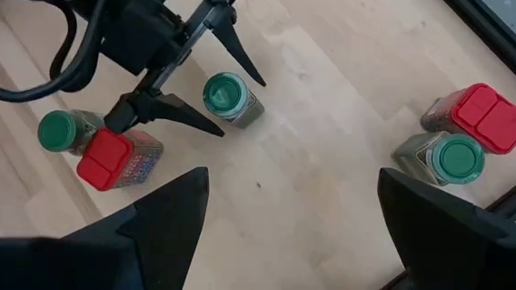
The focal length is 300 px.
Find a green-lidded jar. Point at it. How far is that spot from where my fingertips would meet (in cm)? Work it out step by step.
Where the fingertips would meet: pixel (293, 178), depth ≈ 10.9 cm
Green-lidded jar: pixel (231, 102), depth ≈ 28.9 cm
Ahead = object depth - fingertip depth = 28.9 - 10.9 = 18.0 cm
Right of the fingertips ≈ -4.4 cm
Down from the fingertips ≈ -4.4 cm
Straight-line distance = sqrt(ahead^2 + right^2 + down^2) = sqrt(18.0^2 + (-4.4)^2 + (-4.4)^2) = 19.0 cm
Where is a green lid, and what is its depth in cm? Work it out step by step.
Position in the image: (457, 157)
Edge pixels: (440, 141), (476, 177)
Size in pixels = sqrt((476 - 440)^2 + (177 - 141)^2) = 51 px
Real size ≈ 4.3 cm
Depth = focal length * real size / size in pixels = 300 * 4.3 / 51 = 25.3 cm
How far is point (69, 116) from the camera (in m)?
0.307
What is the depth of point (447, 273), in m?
0.072
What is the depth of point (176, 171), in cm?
39.7
